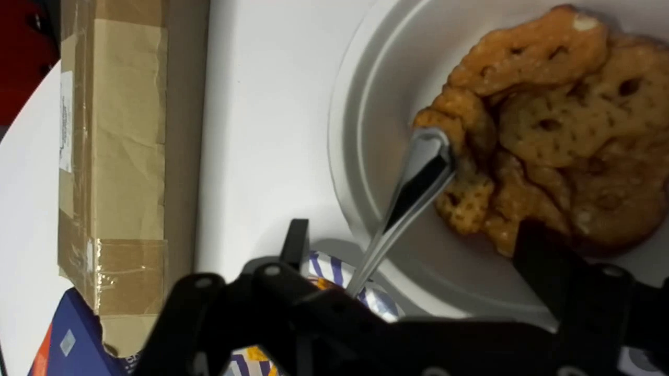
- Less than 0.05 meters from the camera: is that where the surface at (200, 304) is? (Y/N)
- N
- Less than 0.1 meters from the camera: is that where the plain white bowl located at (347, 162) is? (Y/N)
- N
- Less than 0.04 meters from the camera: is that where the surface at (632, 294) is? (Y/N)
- N
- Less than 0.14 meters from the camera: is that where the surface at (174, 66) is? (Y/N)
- N
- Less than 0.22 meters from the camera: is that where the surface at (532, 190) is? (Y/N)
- Y
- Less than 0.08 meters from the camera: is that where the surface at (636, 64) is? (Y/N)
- N
